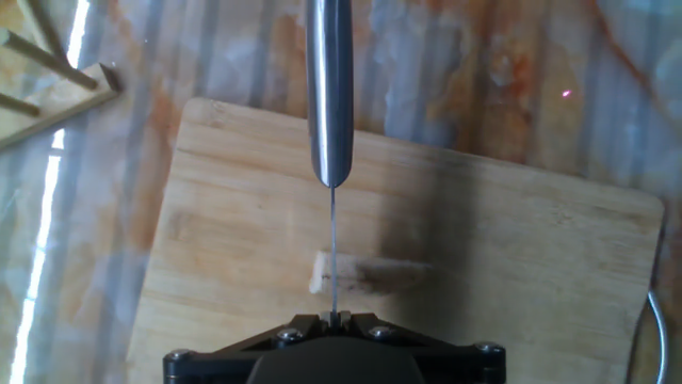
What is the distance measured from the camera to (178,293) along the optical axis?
323mm

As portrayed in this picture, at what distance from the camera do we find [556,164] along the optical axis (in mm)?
348

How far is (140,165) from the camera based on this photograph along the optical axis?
34.2cm

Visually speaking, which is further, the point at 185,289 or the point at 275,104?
the point at 275,104

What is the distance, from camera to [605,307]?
0.33 m

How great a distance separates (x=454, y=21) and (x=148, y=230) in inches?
10.44

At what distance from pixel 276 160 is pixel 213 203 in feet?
0.17

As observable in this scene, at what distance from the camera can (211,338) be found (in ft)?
1.05

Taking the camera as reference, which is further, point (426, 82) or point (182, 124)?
point (426, 82)

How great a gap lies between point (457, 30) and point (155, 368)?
31.4 centimetres

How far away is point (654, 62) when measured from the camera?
0.35 metres

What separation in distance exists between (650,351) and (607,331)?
4.4 cm

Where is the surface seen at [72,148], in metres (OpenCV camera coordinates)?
(-0.192, -0.027, 0.342)

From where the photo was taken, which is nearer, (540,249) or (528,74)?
(540,249)

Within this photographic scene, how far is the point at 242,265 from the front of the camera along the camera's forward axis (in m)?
0.32

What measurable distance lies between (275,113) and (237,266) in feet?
0.35

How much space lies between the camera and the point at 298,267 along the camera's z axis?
1.065ft

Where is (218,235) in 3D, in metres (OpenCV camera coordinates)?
(-0.085, 0.032, 0.325)

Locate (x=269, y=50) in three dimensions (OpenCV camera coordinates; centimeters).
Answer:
(-5.4, -9.9, 34.8)

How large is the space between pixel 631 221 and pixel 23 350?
428 mm

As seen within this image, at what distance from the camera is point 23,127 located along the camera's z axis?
0.33 m
